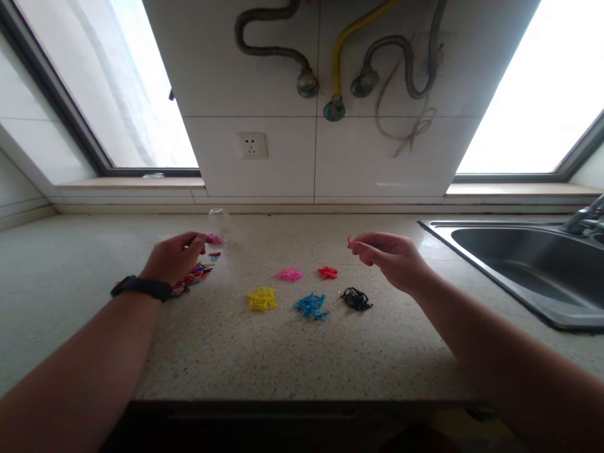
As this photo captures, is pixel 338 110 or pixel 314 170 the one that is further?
pixel 314 170

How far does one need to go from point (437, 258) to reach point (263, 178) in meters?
0.559

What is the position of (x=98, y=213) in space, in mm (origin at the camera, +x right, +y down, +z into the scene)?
(-727, -63, 717)

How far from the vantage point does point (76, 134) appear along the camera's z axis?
70.0cm

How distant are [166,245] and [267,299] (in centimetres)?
20.5

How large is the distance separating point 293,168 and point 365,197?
0.270m

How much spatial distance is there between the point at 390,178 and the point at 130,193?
34.51 inches

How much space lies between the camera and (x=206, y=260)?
1.475ft

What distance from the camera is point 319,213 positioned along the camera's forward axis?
69.7 cm

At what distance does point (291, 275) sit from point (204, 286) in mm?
165

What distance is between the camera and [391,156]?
1.857 ft

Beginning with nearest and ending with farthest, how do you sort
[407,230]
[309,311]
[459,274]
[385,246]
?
1. [385,246]
2. [309,311]
3. [459,274]
4. [407,230]

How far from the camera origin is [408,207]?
68.5cm

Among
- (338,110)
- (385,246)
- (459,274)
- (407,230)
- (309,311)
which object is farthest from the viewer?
(407,230)

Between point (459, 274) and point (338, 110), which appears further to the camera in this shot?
point (338, 110)

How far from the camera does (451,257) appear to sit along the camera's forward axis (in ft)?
1.459

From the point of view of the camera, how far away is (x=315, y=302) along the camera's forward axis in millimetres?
332

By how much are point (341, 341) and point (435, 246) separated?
0.384 metres

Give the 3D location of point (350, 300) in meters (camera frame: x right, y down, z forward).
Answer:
(0.082, 0.165, 0.331)

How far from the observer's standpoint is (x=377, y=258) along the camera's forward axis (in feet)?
0.796

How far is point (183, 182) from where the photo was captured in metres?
0.690

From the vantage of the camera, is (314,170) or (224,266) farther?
(314,170)

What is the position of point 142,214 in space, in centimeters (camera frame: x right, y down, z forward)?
(-55.5, -5.7, 69.7)
